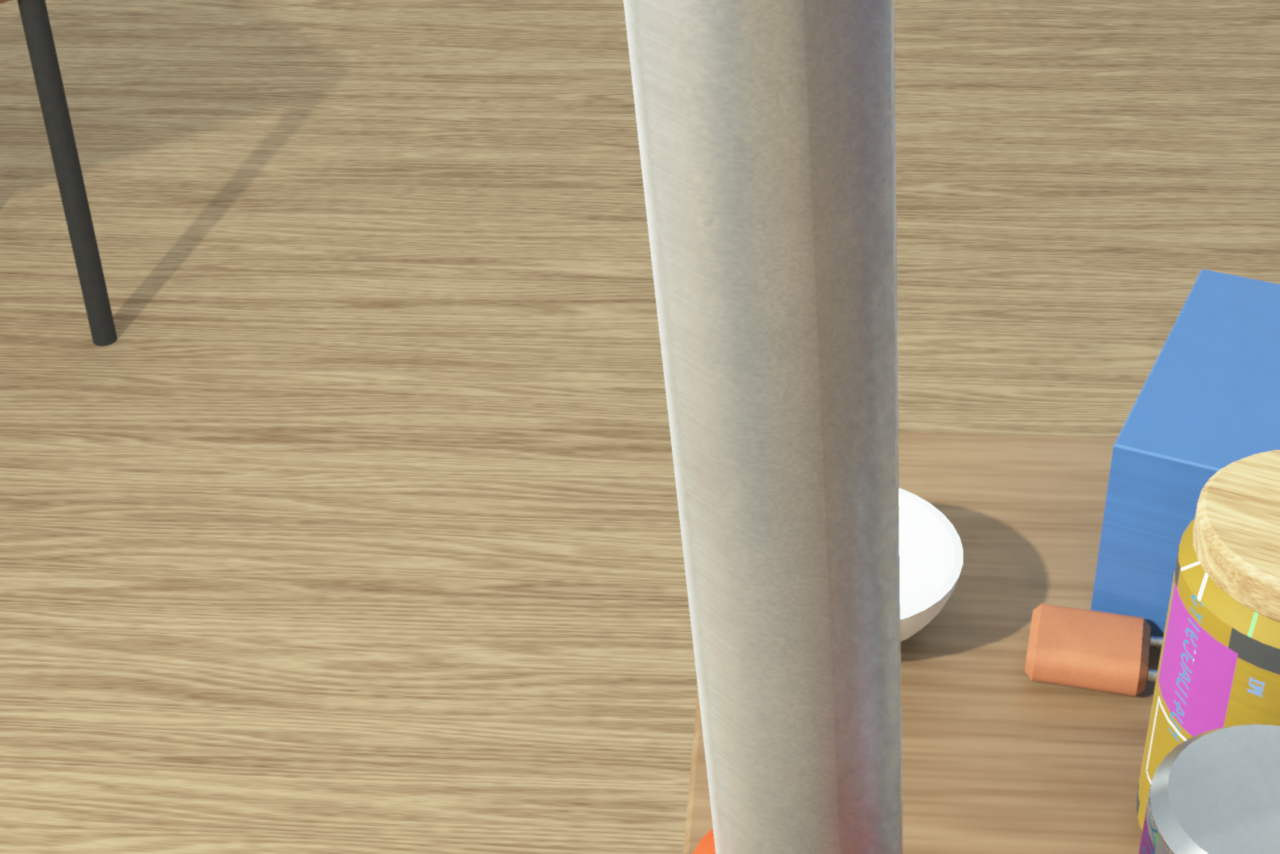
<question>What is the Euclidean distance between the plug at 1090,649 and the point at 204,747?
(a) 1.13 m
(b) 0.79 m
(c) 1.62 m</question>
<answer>(a) 1.13 m</answer>
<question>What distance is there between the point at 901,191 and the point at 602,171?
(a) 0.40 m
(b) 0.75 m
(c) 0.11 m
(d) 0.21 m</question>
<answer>(a) 0.40 m</answer>
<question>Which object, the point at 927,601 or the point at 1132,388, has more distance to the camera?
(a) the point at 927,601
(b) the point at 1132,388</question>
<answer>(b) the point at 1132,388</answer>
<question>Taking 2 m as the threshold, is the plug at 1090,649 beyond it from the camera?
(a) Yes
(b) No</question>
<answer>(b) No</answer>
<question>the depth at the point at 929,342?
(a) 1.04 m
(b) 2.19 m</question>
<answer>(b) 2.19 m</answer>
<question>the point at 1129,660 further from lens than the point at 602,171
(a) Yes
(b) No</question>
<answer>(b) No</answer>
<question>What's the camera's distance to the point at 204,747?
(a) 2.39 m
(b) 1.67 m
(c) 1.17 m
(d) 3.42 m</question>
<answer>(b) 1.67 m</answer>
